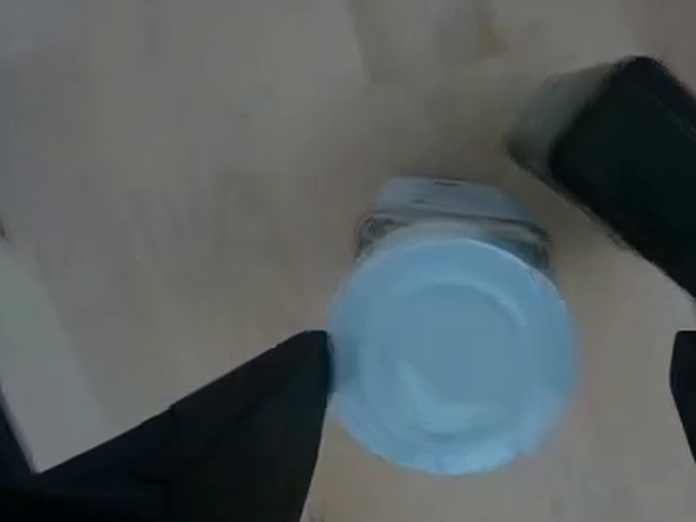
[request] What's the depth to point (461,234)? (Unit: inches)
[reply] 4.0 inches
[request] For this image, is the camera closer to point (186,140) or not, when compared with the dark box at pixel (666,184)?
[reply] No
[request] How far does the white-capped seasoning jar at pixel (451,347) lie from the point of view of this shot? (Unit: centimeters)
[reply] 10.2 centimeters
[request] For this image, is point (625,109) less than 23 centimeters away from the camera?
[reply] Yes
